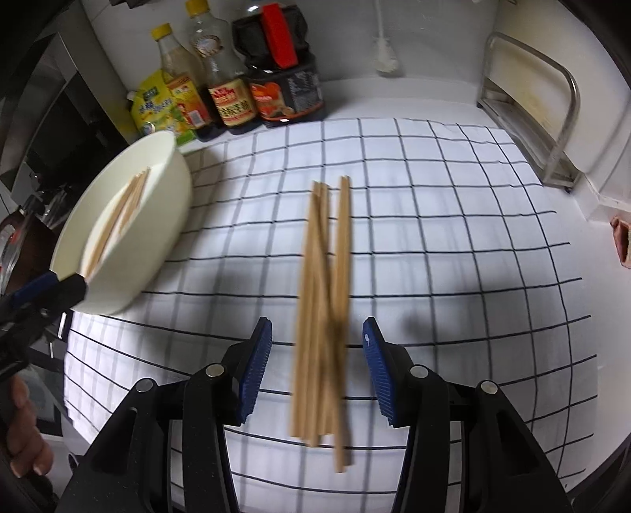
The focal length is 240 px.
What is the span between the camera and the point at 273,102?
0.883 ft

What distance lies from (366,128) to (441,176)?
0.362 ft

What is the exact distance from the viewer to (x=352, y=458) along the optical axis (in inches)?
5.21

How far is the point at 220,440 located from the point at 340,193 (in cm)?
23.0

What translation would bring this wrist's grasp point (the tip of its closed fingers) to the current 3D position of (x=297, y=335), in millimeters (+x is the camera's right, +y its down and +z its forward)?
(-16, 14, 52)

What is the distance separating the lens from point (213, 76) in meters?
0.25

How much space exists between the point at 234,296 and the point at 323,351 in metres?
0.09

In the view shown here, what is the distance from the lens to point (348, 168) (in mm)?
251

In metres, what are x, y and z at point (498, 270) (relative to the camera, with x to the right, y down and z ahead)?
(0.160, 0.001, 0.171)

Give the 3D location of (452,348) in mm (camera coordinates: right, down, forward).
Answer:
(102, 59, 155)

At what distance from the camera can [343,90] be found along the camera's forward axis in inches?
12.85

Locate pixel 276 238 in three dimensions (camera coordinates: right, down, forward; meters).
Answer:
(-0.038, -0.029, 0.227)

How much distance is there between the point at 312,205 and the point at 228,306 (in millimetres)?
125

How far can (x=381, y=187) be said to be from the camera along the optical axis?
9.18 inches

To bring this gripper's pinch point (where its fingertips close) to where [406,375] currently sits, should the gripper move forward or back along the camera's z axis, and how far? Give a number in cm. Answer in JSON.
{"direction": "back", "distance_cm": 5.6}

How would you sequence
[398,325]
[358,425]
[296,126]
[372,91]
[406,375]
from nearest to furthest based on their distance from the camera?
1. [406,375]
2. [358,425]
3. [398,325]
4. [296,126]
5. [372,91]

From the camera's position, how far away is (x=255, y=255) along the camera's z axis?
223 mm

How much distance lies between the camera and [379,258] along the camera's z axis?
20.0 centimetres

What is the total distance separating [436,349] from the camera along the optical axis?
0.518 ft

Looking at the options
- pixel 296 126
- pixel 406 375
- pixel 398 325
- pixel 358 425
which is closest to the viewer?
pixel 406 375

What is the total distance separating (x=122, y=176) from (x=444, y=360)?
0.53 meters

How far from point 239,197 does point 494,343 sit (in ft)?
0.97

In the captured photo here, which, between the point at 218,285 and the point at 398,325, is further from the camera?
the point at 218,285

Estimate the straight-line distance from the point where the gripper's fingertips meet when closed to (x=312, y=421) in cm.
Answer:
7.5

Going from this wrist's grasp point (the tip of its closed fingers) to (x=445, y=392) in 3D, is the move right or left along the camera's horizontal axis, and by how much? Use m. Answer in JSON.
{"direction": "right", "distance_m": 0.040}

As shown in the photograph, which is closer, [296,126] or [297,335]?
[297,335]
